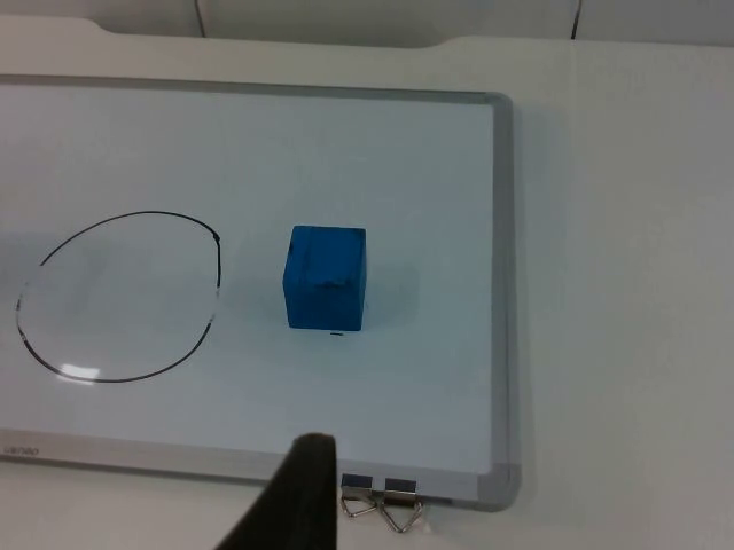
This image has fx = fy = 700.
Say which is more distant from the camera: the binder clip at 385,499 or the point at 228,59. point at 228,59
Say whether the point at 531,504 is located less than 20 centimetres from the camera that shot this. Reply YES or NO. NO
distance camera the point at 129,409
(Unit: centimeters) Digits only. 44.5
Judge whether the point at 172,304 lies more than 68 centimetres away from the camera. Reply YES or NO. NO
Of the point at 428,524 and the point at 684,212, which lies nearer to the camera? point at 428,524
